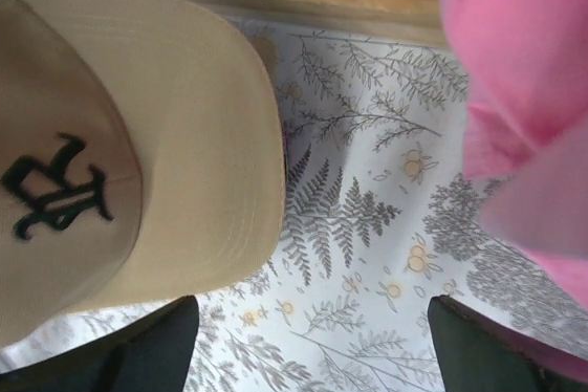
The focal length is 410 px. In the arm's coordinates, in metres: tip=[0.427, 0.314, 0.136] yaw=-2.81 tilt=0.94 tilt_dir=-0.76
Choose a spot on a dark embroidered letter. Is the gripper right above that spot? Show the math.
Dark embroidered letter: pixel (53, 209)
Going straight down, the gripper lands at: (425, 269)
Offset right in the image ≈ -0.106 m
Offset up in the image ≈ 0.036 m
Image right, in the arm's axes = (cos(yaw), sin(yaw)) = (cos(-2.81), sin(-2.81)) = (-0.946, -0.326)
Image up, in the arm's axes = (-sin(yaw), cos(yaw)) = (0.326, -0.946)
Move = offset right × image right + offset up × image up = -0.106 × (-0.946, -0.326) + 0.036 × (0.326, -0.946) = (0.112, 0.001) m
New position = tip + move = (0.427, 0.314) + (0.112, 0.001) = (0.539, 0.315) m
Length of the move = √(0.112² + 0.001²) = 0.112 m
Lined up (within 0.02 m)? 0.112 ≥ 0.02, so no
